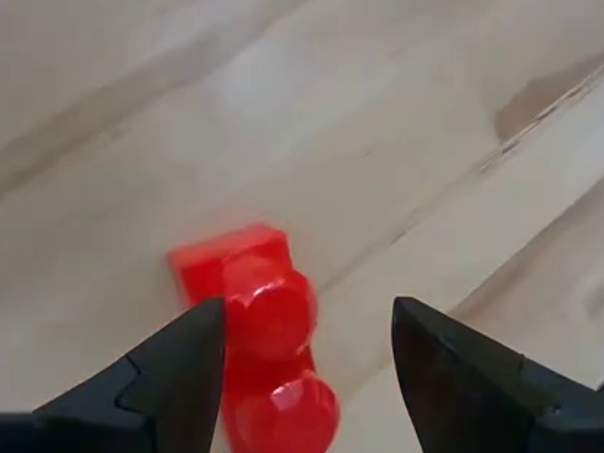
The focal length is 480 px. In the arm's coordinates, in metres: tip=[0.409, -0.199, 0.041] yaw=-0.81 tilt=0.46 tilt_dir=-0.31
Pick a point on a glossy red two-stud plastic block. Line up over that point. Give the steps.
Glossy red two-stud plastic block: pixel (263, 343)
Going straight down, the gripper lands at: (298, 311)
Gap right in the picture ≈ -0.010 m
Gap up in the picture ≈ -0.007 m
Picture right, in the arm's axes = (cos(yaw), sin(yaw)) = (cos(-0.81), sin(-0.81)) = (0.689, -0.724)
Picture up, in the arm's axes = (-sin(yaw), cos(yaw)) = (0.724, 0.689)
Move = gap right * picture right + gap up * picture up = -0.010 * (0.689, -0.724) + (-0.007) * (0.724, 0.689) = (-0.012, 0.002) m
Target = tip + move = (0.409, -0.199) + (-0.012, 0.002) = (0.397, -0.197) m
Distance to move = sqrt((-0.012)^2 + 0.002^2) = 0.012 m
Lined up before moving (within 0.02 m)? 0.012 < 0.02, so yes
